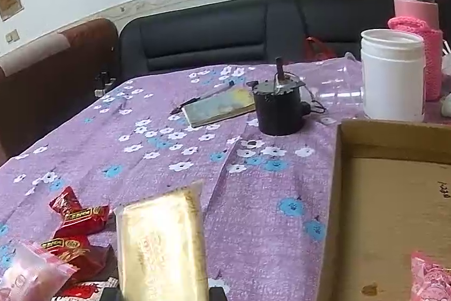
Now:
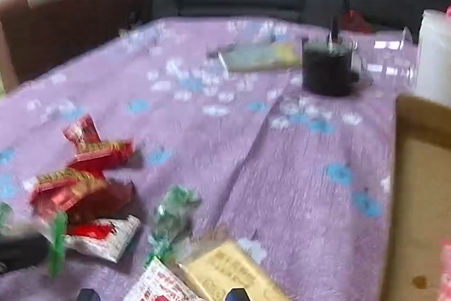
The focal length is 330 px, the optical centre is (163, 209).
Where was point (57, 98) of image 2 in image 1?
[41, 170]
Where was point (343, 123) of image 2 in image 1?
[295, 158]
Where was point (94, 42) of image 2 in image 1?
[71, 103]
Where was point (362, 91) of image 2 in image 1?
[315, 121]
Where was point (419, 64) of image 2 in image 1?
[365, 83]
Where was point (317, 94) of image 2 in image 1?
[272, 133]
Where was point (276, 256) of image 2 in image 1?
[238, 290]
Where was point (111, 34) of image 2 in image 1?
[84, 96]
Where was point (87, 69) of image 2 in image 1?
[65, 138]
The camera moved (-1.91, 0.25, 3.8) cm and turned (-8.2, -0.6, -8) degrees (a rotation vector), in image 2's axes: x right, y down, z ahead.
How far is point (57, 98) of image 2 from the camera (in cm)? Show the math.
Match in image 1: (41, 170)
Lens distortion: too large to triangulate
Depth by eye ≈ 41.9 cm
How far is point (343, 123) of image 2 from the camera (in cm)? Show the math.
Match in image 1: (295, 158)
Lens distortion: too large to triangulate
Depth by eye ≈ 26.4 cm
